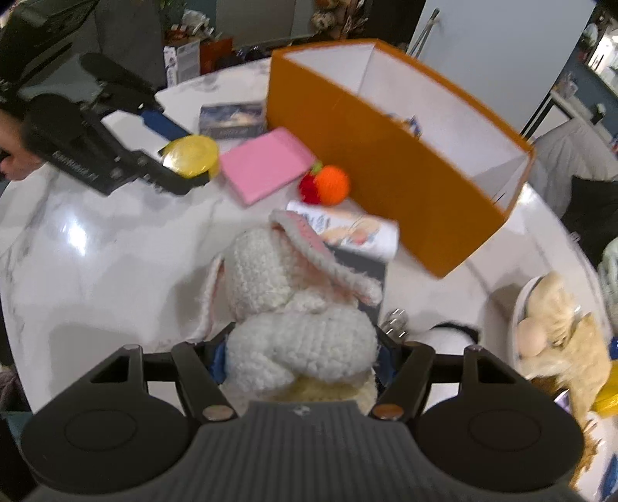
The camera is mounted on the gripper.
Question: Which one's nearer, the spot at pixel <513, 217> or the crocheted bunny @ <296, 309>?
A. the spot at pixel <513, 217>
B. the crocheted bunny @ <296, 309>
Answer: B

Question: Is the spot at pixel <289, 148> at a shallower depth than the counter @ <96, 262>?
A. Yes
B. No
Answer: B

Question: Please identify which of the spot at pixel <336, 359> and the spot at pixel <284, 257> is nearest the camera.
A. the spot at pixel <336, 359>
B. the spot at pixel <284, 257>
Answer: A

Question: Q: distance between the spot at pixel <284, 257> and the counter @ <96, 262>?
A. 11 centimetres
B. 50 centimetres
C. 108 centimetres
D. 23 centimetres
Answer: D

Question: Determine the distance from the spot at pixel <289, 148> to the crocheted bunny @ <296, 309>.
A. 47 centimetres
B. 14 centimetres
C. 26 centimetres
Answer: C

